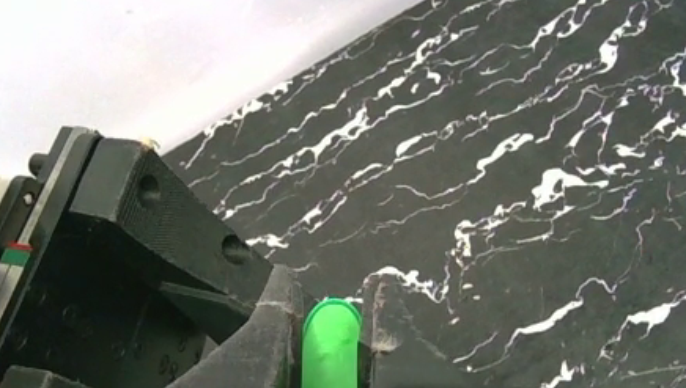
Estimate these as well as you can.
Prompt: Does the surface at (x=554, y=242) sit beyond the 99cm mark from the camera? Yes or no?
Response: no

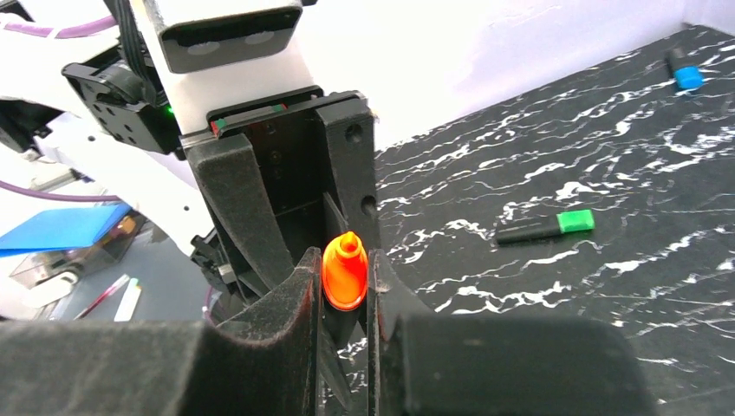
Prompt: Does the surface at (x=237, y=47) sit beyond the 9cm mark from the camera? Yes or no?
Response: yes

